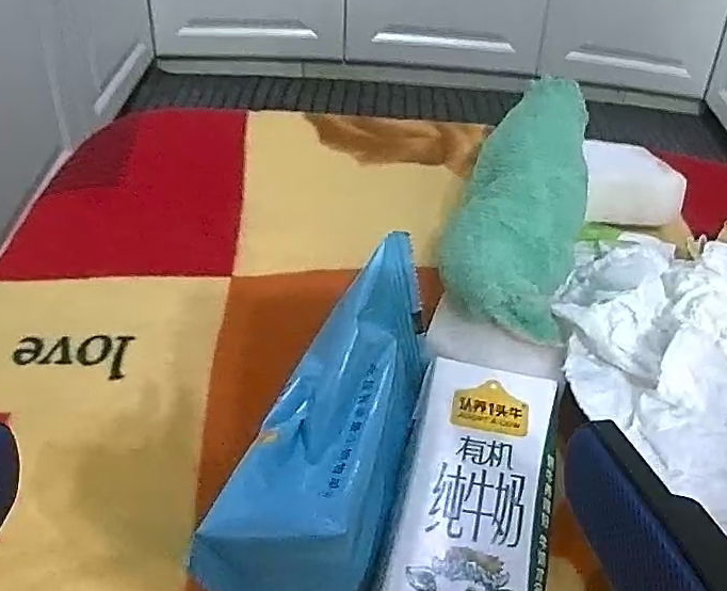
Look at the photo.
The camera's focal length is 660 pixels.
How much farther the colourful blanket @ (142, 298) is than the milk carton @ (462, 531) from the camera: 110mm.
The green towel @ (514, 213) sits 242mm from the camera.
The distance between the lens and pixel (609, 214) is 322mm.
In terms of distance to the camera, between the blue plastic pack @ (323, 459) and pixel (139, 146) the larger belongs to pixel (139, 146).
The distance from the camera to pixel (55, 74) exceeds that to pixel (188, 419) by 693mm.
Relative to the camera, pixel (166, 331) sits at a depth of 280mm.
